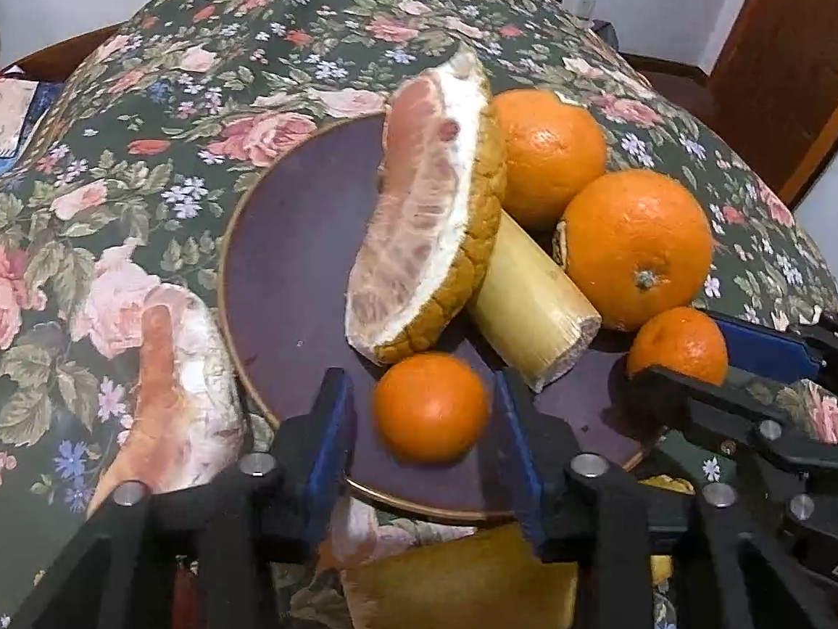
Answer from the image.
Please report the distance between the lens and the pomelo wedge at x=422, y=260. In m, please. Estimated at 0.133 meters.
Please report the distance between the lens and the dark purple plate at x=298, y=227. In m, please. Estimated at 0.178 meters.
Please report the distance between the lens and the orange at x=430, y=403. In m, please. Estimated at 0.121 meters.
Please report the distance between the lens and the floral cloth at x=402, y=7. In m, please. Estimated at 0.409 meters.
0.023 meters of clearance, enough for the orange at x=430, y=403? No.
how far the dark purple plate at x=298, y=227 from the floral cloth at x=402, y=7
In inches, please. Around 13.6 inches, point to point.
